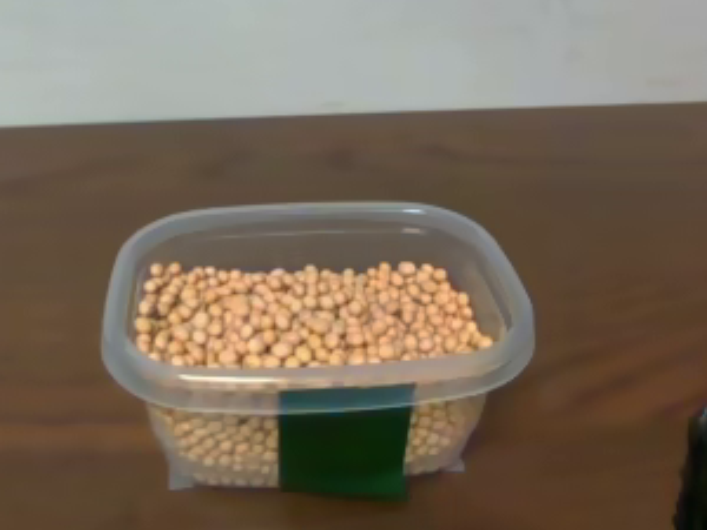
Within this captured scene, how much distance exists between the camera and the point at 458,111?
0.638 metres

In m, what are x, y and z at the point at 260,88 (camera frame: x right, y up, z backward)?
(-0.075, 0.141, -0.602)

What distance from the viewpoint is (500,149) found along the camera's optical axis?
22.78 inches

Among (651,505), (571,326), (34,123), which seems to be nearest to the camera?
(651,505)

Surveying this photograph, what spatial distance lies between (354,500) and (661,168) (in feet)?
1.238

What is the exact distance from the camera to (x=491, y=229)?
0.481 meters

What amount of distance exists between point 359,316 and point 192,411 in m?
0.081

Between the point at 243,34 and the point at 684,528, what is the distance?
0.541m

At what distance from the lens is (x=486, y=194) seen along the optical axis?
520 millimetres

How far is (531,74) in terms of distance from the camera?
63.9 cm

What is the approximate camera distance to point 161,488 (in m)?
0.301

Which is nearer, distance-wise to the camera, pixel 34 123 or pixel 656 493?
pixel 656 493

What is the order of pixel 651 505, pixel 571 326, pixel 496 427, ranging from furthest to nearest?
pixel 571 326 > pixel 496 427 > pixel 651 505

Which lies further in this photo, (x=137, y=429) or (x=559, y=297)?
(x=559, y=297)

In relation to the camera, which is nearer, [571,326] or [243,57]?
[571,326]

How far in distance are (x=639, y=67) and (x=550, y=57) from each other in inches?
3.14

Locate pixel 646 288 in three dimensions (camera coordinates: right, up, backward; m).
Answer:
(0.159, -0.012, -0.435)

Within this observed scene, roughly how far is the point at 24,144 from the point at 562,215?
389 mm

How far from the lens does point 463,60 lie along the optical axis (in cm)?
62.2

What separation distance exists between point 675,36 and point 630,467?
1.455ft

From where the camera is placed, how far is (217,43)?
1.891 feet

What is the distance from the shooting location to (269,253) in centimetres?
34.0

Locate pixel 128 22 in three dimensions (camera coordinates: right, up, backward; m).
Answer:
(-0.169, 0.183, -0.555)
